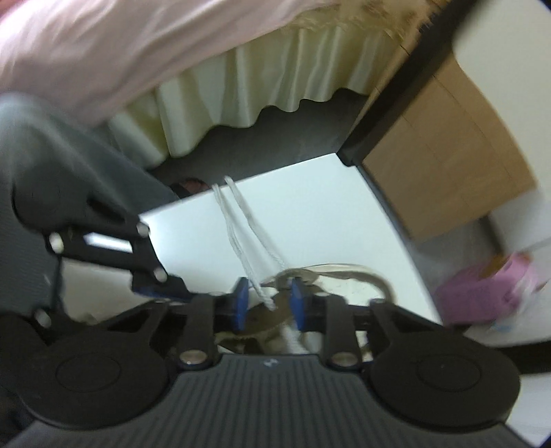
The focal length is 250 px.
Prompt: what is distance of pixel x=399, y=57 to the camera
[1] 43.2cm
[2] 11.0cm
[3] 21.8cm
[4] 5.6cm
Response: 1

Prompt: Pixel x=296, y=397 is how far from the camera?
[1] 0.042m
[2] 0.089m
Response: 1

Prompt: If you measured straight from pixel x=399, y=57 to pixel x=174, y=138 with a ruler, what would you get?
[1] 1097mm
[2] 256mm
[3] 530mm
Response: 3

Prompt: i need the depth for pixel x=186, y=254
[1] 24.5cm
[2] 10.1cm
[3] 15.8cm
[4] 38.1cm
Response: 1

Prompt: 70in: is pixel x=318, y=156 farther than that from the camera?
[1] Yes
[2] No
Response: 2

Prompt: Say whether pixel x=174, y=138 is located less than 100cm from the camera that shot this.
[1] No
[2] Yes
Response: 2

